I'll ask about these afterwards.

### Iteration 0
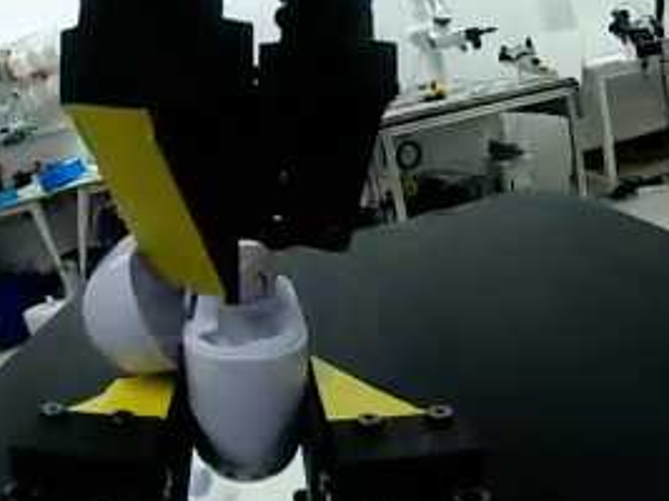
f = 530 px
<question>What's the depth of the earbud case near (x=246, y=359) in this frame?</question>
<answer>0.3 feet</answer>
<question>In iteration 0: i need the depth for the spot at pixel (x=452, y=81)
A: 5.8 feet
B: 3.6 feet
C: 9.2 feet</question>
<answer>C</answer>
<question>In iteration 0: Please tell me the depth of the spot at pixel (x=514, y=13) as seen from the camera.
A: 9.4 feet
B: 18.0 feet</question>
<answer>A</answer>

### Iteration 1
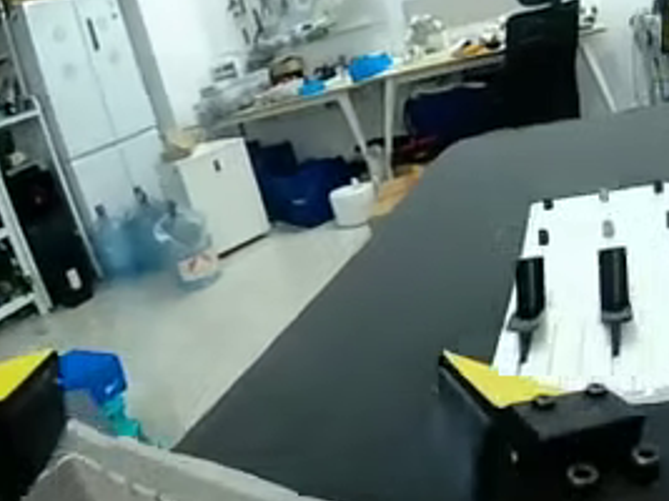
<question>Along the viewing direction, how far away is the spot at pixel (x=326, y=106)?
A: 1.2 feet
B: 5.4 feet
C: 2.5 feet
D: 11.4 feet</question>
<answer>D</answer>
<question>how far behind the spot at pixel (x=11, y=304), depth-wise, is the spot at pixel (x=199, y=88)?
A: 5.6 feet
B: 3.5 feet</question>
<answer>B</answer>
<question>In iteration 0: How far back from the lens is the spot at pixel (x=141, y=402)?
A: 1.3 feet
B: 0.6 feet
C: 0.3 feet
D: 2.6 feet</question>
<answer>C</answer>
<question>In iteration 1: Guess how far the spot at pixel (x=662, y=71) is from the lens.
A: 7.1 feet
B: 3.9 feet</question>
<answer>A</answer>
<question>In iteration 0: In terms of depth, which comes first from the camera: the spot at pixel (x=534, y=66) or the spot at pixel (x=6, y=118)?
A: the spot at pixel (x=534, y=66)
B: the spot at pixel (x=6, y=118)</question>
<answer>A</answer>
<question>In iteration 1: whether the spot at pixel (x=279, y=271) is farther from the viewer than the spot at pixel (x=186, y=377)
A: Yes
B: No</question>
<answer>A</answer>
